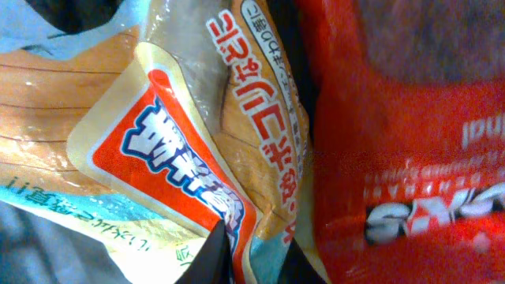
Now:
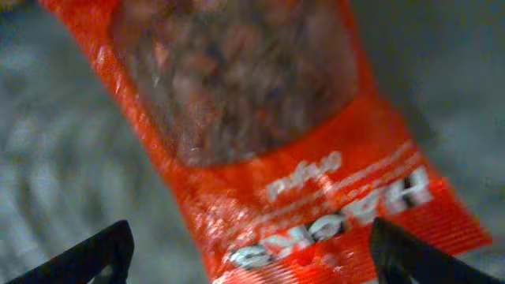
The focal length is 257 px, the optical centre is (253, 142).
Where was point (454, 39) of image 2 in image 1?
out of view
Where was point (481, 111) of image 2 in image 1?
out of view
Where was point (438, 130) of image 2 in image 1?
out of view
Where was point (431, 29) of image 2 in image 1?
out of view
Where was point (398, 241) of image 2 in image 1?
on the gripper
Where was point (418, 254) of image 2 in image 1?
on the gripper
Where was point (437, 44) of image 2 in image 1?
out of view
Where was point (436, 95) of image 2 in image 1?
out of view
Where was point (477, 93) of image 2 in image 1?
out of view
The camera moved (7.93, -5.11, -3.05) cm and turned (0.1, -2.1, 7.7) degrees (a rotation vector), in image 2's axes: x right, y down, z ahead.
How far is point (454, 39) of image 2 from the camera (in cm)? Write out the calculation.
Same point in image 1: out of view, so can't triangulate
Depth: about 14.3 cm
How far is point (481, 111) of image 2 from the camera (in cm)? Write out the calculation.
Same point in image 1: out of view, so can't triangulate
Depth: about 14.7 cm
